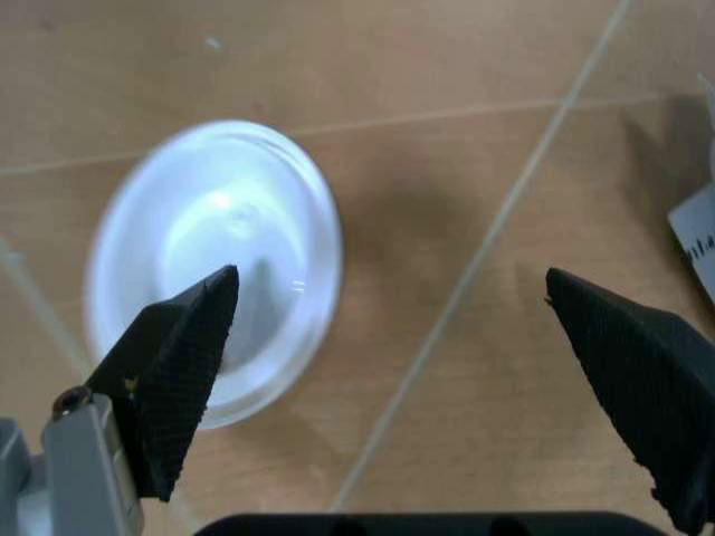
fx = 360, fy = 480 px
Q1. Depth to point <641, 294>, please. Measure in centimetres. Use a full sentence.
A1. The distance from the camera to point <641, 294> is 15.6 centimetres.

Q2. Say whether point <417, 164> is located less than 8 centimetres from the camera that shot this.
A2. No.

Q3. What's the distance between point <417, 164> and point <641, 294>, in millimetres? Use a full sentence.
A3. distance from point <417, 164> to point <641, 294> is roughly 106 millimetres

